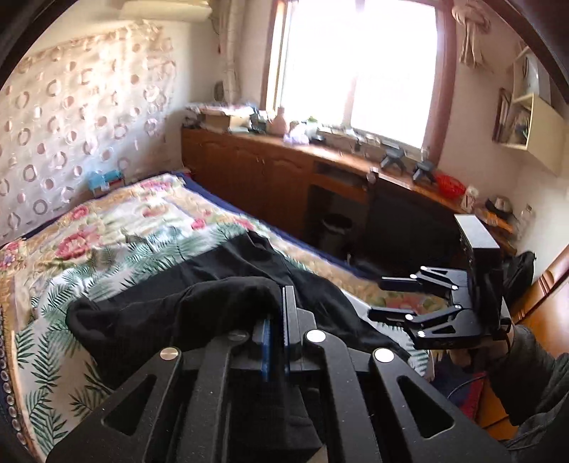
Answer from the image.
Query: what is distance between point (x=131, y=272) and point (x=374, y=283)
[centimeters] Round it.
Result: Around 75 centimeters, point to point.
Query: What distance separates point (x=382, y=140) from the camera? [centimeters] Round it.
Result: 130 centimeters, roughly.
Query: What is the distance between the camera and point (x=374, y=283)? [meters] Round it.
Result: Roughly 0.75 meters from the viewpoint.
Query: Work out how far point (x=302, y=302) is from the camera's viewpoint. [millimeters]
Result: 301 millimeters, roughly.
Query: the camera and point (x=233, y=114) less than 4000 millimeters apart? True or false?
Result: True.
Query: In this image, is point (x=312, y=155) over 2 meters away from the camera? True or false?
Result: False.
